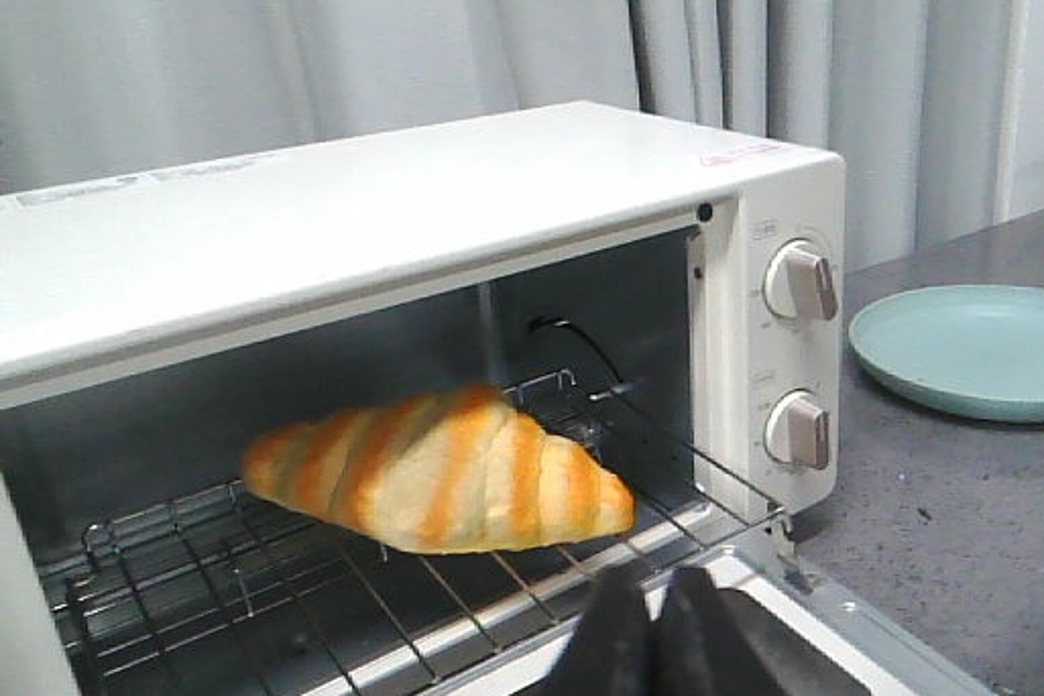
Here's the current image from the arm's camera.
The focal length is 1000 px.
which direction in depth does the bread seen at (432, 475) travel to get to the green plate seen at (979, 353): farther from the camera or closer to it?
[A] closer
[B] farther
B
which way does the bread seen at (432, 475) need to move to get to the green plate seen at (979, 353)? left or right?
[A] left
[B] right
B
Using the green plate seen at (979, 353) as the anchor, which vertical direction in the image is the bread seen at (432, 475)? Select up or down.
[A] down
[B] up
A
Does the bread seen at (432, 475) measure over 9 centimeters across?
[A] No
[B] Yes
A
